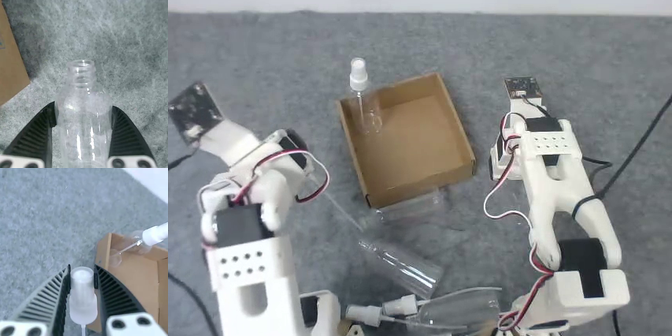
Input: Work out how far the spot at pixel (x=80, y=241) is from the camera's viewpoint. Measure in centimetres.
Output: Roughly 29.5 cm.
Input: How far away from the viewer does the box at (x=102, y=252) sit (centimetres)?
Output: Roughly 27.7 cm.
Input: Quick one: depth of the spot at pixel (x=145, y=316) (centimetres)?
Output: Roughly 7.6 cm.
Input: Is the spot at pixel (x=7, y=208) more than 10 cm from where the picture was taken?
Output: Yes.
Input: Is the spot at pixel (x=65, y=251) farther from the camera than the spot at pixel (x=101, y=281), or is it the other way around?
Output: The spot at pixel (x=65, y=251).
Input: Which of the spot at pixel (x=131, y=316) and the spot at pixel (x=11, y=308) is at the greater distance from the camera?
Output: The spot at pixel (x=11, y=308).
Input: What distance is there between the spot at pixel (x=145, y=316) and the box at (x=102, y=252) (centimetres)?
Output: Roughly 20.3 cm.
